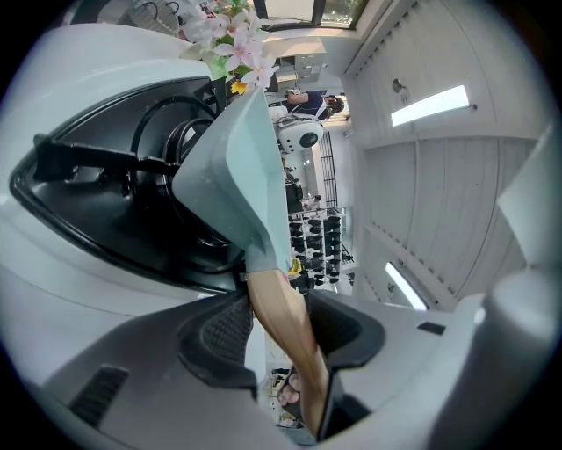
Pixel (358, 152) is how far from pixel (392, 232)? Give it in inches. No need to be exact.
78 inches

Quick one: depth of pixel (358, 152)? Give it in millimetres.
2675 millimetres

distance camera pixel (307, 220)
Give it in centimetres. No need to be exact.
278 centimetres

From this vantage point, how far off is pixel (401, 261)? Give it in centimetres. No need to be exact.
196 centimetres

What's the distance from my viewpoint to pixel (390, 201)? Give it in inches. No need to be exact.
90 inches

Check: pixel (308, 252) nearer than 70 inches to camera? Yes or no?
no

